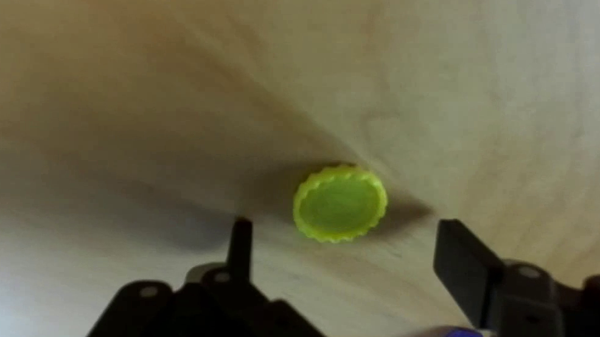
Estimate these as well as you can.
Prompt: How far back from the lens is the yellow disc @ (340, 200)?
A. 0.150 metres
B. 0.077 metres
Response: A

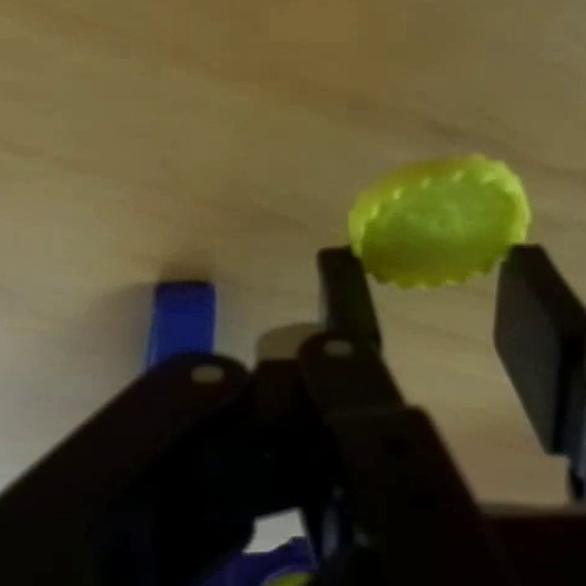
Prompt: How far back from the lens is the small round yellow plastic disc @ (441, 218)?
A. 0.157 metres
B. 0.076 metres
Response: A

